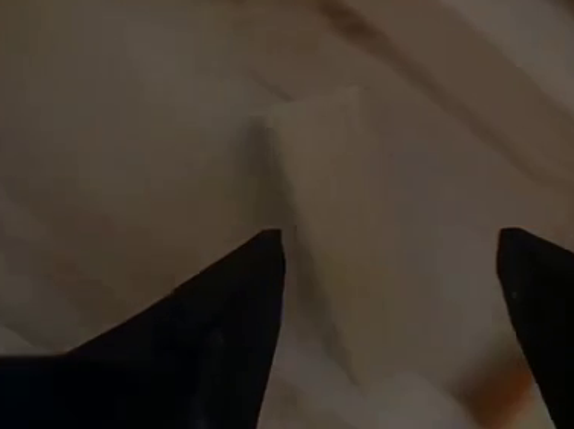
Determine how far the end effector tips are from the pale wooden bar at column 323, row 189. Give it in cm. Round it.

3 cm

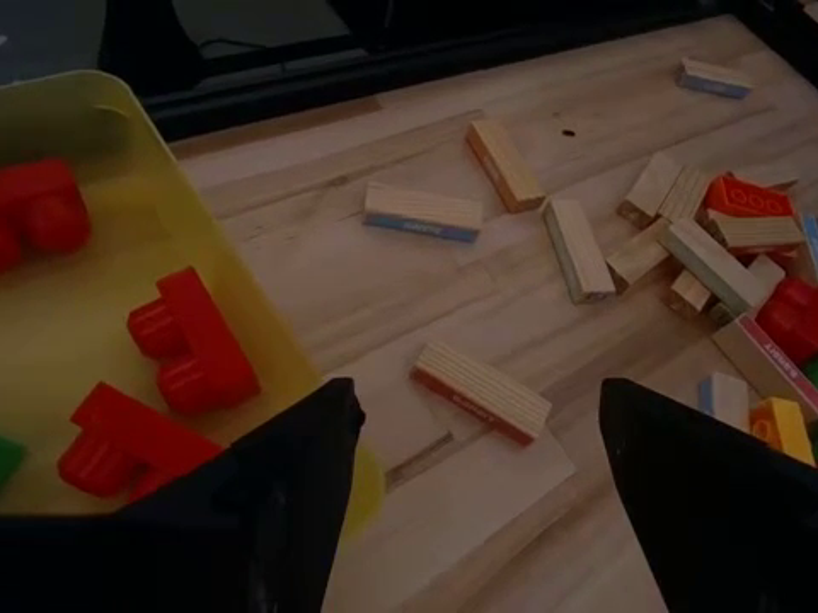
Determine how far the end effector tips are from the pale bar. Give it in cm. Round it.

19 cm

